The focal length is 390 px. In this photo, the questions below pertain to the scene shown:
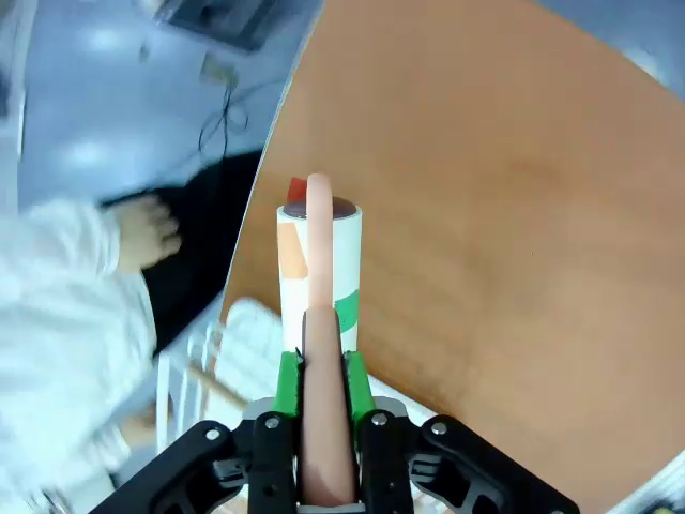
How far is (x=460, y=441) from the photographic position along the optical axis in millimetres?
92

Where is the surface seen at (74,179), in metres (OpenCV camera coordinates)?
(-1.522, -0.484, 1.775)

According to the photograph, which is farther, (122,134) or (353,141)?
(122,134)

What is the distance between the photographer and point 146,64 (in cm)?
127.1

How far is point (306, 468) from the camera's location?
0.09 m

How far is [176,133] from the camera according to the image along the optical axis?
1.33 metres

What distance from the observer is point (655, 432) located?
296 millimetres

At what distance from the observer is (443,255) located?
33.9cm

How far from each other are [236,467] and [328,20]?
13.43 inches

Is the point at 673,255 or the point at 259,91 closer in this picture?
the point at 673,255

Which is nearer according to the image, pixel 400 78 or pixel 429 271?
pixel 400 78

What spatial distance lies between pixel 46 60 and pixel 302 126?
7.848 feet

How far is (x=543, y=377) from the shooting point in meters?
0.34

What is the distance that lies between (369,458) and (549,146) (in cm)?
27.7

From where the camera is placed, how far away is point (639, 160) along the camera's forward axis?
0.771ft

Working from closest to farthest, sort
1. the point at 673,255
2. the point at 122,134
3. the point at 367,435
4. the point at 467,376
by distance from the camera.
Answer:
the point at 367,435 < the point at 673,255 < the point at 467,376 < the point at 122,134

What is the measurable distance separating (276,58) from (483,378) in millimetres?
1109

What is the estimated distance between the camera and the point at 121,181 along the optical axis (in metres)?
1.58

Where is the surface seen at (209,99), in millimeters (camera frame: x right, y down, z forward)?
(-470, -581, 1213)

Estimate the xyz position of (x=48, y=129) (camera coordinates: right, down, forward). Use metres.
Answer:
(-1.799, -0.829, 1.757)

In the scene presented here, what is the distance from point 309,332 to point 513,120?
0.24 metres

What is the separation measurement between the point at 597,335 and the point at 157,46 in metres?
1.61

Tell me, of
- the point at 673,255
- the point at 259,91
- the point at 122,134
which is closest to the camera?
the point at 673,255
